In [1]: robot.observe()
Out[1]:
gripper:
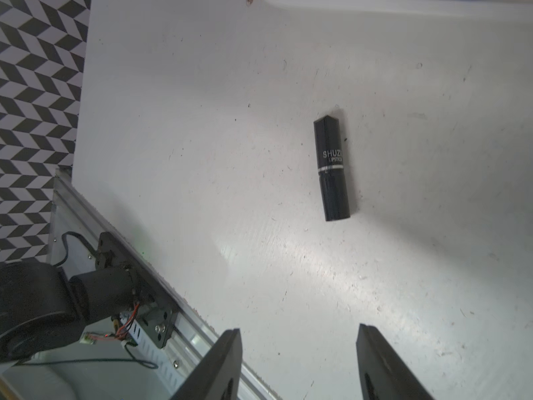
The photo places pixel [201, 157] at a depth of 27 centimeters.
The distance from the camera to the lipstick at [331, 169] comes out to 17 centimeters.
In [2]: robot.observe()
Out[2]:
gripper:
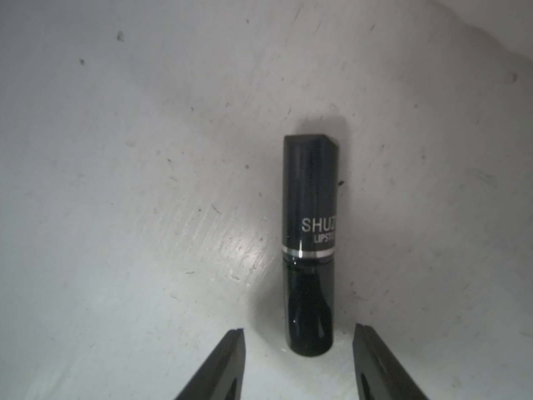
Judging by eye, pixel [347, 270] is 9 centimeters from the camera.
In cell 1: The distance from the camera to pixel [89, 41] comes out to 40 centimeters.
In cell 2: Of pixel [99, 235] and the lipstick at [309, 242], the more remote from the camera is pixel [99, 235].
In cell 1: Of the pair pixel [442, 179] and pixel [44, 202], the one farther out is pixel [44, 202].
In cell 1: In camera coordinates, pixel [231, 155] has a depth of 24 centimeters.
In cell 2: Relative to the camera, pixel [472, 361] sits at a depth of 9 centimeters.
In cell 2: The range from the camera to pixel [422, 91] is 8 centimeters.
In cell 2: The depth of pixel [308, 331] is 9 centimeters.
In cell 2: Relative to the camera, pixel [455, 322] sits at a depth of 9 centimeters.
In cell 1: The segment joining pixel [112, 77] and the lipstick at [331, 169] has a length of 38 centimeters.
